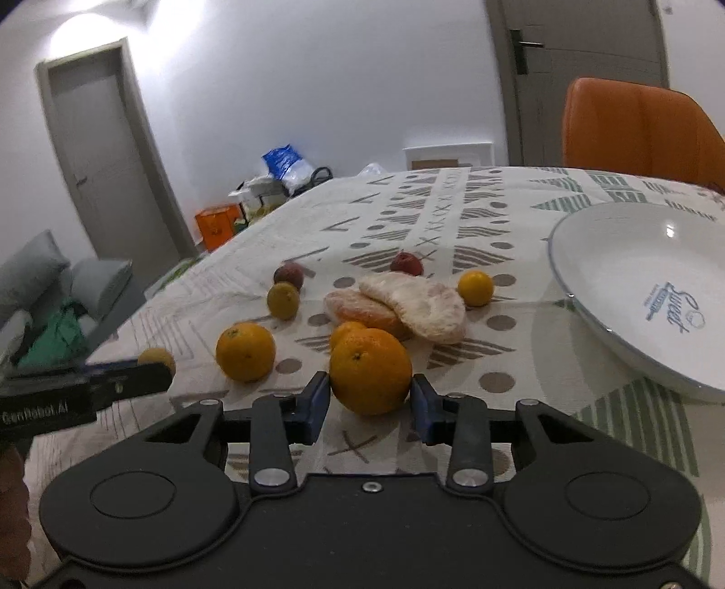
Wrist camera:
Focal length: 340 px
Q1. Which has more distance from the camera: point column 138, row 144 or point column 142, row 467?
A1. point column 138, row 144

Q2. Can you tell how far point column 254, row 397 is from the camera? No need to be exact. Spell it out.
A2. nineteen centimetres

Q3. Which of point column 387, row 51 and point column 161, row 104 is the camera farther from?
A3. point column 161, row 104

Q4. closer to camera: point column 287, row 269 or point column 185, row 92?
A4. point column 287, row 269

